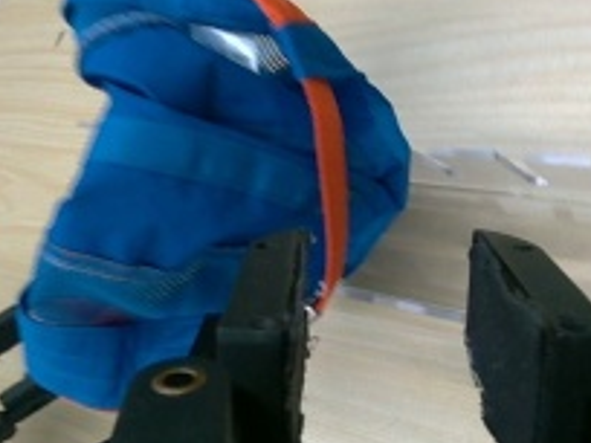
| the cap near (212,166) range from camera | 187 mm. |
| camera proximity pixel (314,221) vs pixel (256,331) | Pixel (256,331). |
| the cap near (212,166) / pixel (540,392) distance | 132 mm. |
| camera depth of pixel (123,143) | 178 mm. |
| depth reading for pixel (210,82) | 190 mm. |
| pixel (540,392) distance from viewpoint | 71 mm. |
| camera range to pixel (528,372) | 74 mm. |
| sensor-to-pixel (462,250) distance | 304 mm. |
